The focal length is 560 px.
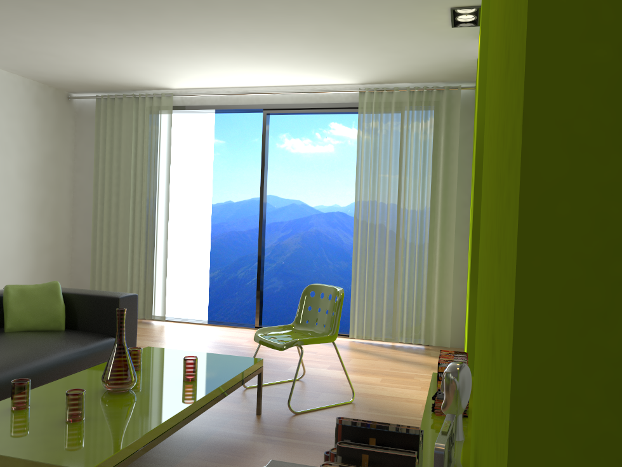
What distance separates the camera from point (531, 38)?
415 mm

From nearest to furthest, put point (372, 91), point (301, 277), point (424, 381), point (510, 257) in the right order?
point (510, 257) → point (424, 381) → point (372, 91) → point (301, 277)

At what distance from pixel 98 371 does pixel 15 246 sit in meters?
3.59

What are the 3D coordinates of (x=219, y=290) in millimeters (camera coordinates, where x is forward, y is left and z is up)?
(12272, 1984, -1231)

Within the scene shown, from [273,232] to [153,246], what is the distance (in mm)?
6085

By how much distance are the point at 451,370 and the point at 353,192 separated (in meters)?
10.1

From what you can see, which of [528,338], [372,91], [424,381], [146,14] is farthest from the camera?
[372,91]

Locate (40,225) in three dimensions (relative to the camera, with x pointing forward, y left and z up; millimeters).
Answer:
(6342, 3043, 86)

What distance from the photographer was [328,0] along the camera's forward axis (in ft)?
11.9

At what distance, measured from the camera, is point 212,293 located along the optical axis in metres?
12.2

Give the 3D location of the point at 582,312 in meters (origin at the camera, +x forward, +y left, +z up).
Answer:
(0.41, -0.20, -0.06)

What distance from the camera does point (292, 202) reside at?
1241 centimetres

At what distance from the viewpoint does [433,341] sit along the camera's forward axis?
560 centimetres

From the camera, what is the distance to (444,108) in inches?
218

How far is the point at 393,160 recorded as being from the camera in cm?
567

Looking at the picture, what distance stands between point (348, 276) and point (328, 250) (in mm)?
720

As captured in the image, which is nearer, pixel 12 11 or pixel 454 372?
pixel 454 372

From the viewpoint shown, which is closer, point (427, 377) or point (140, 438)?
point (140, 438)

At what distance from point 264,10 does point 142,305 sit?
3.87 metres

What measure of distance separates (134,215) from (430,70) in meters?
3.65

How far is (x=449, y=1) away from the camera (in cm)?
357

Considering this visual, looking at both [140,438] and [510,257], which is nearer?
[510,257]

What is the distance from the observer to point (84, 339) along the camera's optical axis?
149 inches
